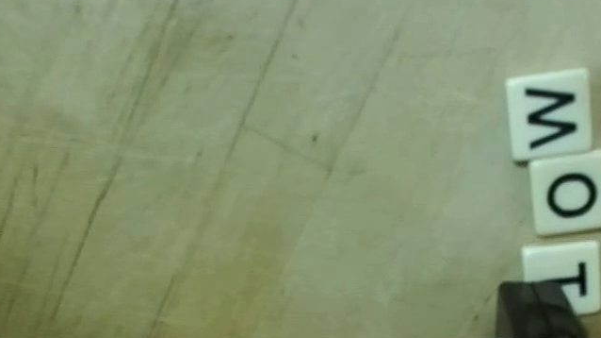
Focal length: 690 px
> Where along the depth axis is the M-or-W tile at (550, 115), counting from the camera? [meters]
0.16m.
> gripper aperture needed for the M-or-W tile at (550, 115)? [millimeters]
19mm.
